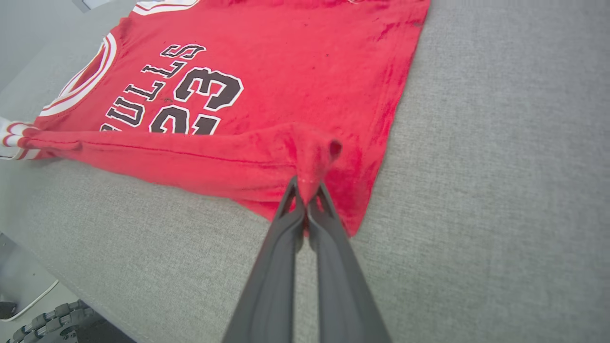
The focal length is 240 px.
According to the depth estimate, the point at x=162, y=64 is 11.0 inches from the camera.
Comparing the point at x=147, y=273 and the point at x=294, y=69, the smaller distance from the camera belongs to the point at x=147, y=273.
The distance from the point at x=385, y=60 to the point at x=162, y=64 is 10.2 inches.
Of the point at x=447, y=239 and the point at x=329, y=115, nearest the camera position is the point at x=447, y=239.
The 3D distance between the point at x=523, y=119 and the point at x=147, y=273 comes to 12.0 inches.
